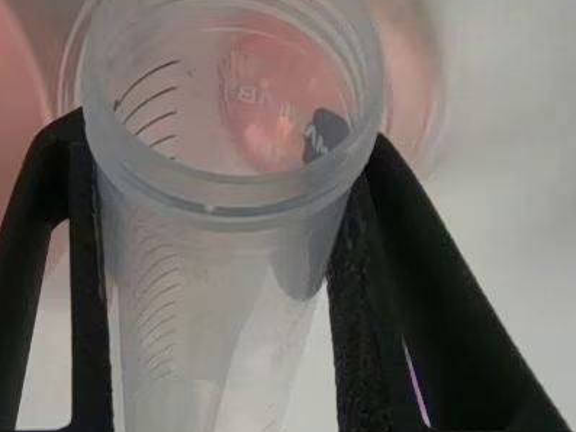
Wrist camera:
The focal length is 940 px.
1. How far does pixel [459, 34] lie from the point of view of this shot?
306 mm.
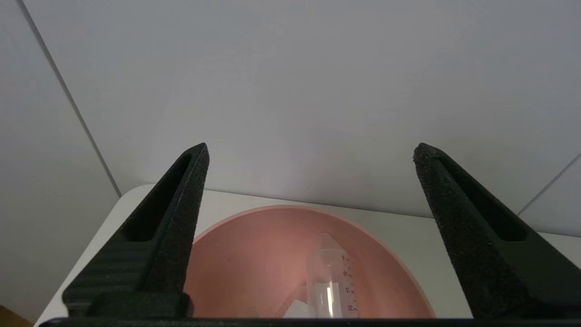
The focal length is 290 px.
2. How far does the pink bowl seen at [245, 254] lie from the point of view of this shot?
203 mm.
